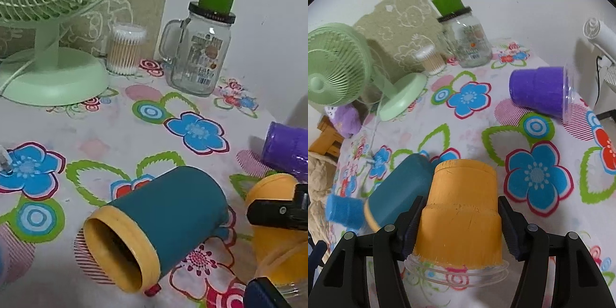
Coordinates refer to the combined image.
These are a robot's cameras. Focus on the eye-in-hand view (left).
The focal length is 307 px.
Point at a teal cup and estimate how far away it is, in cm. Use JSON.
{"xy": [156, 228], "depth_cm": 20.0}
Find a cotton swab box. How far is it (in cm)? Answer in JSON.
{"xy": [126, 49], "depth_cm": 45.1}
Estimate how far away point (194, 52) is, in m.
0.417
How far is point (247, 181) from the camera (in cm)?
33.3
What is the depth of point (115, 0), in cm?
45.9
